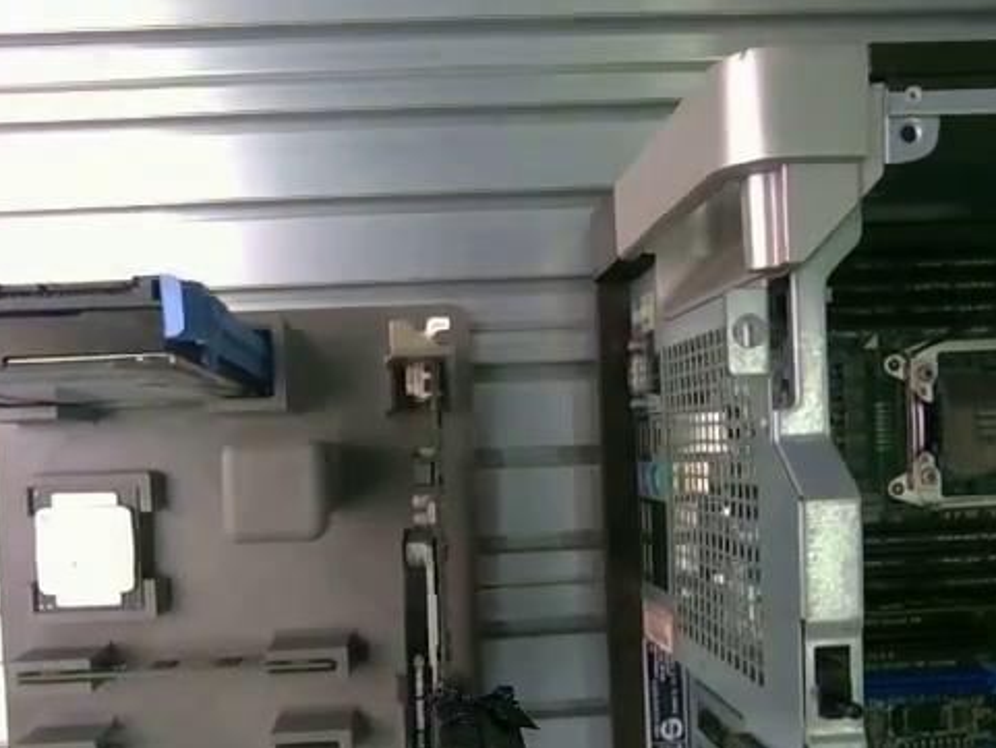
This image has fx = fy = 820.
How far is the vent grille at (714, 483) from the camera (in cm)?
28.3
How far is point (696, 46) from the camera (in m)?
0.376
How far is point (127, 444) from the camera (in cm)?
36.6
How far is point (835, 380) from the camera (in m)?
0.364
